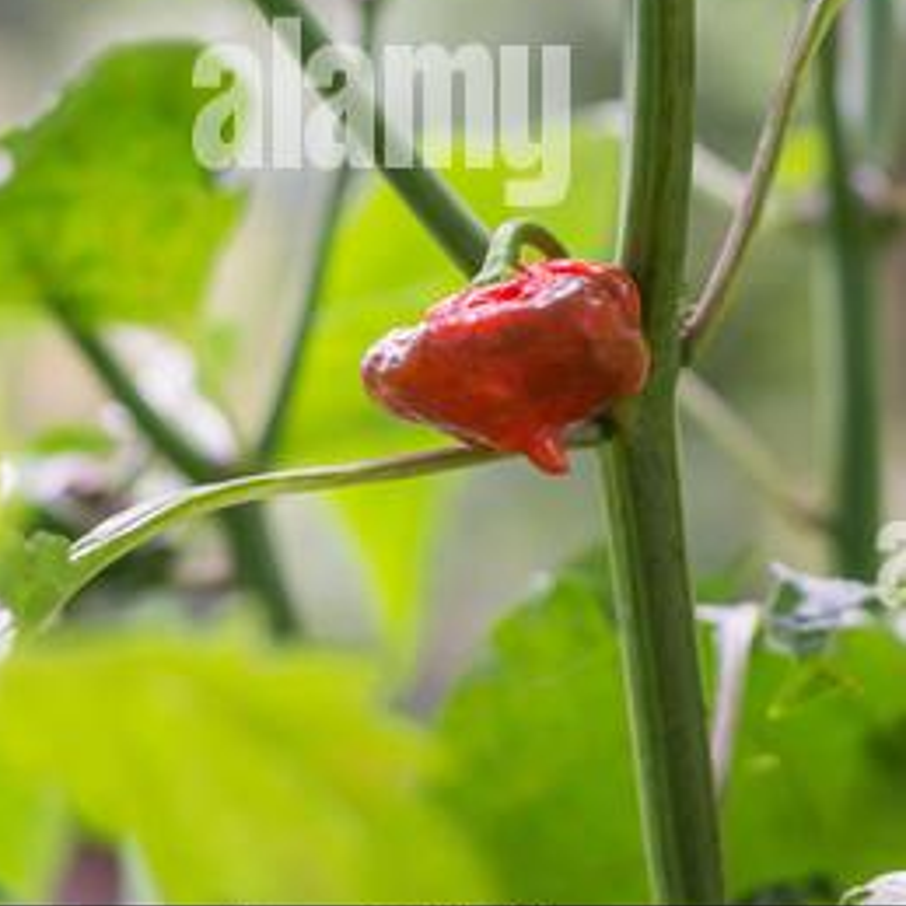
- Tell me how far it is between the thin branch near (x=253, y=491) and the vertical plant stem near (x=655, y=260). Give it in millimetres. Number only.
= 69
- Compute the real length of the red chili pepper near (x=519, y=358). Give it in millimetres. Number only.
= 40
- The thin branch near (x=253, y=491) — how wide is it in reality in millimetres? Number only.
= 4
